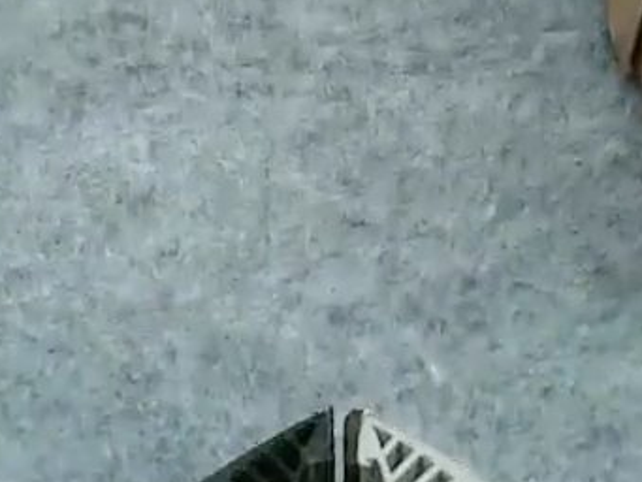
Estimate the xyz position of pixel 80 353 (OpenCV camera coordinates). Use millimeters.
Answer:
(-45, 21, 162)

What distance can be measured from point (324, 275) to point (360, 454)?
48 mm

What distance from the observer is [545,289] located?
0.491ft

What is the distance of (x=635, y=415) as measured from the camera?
0.465 ft

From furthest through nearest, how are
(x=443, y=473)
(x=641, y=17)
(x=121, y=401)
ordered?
(x=121, y=401) → (x=641, y=17) → (x=443, y=473)

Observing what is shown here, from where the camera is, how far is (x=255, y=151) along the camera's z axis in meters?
0.17

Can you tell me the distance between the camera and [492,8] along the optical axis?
16.5 cm

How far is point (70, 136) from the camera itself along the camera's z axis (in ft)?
0.57

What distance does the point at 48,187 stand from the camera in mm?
171

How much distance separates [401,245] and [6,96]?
86 mm

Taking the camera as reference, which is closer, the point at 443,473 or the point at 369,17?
the point at 443,473

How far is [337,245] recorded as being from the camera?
158 millimetres

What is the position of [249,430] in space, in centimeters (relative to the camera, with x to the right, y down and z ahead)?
(-1.3, 3.4, 15.3)

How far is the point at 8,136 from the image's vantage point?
0.577 ft

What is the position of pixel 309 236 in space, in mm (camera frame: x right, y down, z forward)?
(-2, -1, 160)

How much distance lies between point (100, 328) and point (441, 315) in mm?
64

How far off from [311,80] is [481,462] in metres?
0.08

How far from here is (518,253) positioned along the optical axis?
15.2 cm

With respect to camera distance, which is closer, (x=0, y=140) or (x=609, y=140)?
(x=609, y=140)

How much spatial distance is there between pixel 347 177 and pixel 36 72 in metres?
0.07

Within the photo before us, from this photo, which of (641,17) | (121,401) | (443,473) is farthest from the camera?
(121,401)

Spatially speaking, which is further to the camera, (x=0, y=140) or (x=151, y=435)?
(x=0, y=140)
